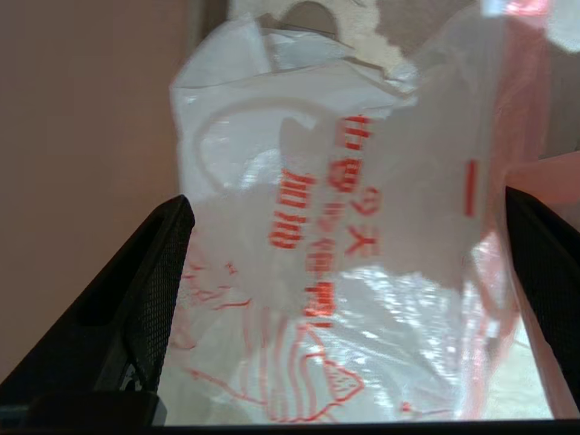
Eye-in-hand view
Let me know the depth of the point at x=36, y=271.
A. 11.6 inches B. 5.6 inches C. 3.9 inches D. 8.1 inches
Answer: A. 11.6 inches
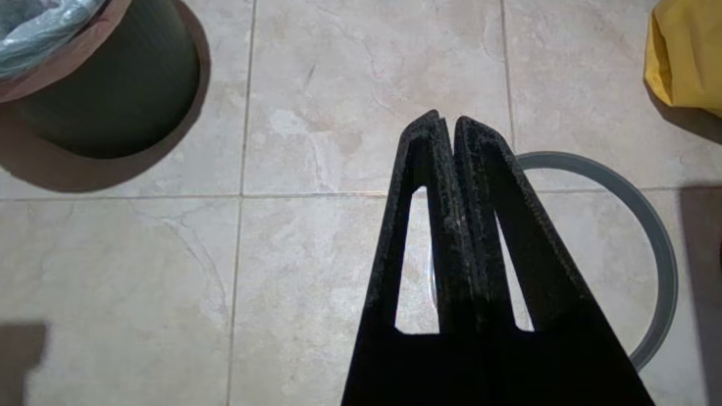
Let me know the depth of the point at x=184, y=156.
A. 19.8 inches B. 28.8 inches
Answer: B. 28.8 inches
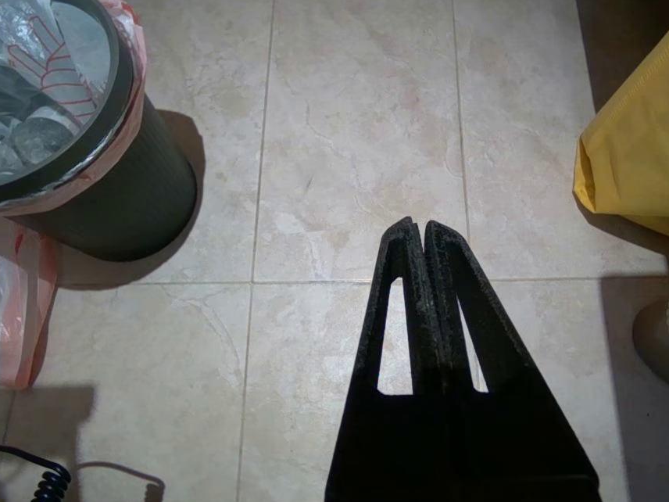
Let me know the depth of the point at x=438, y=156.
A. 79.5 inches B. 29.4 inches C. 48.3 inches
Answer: B. 29.4 inches
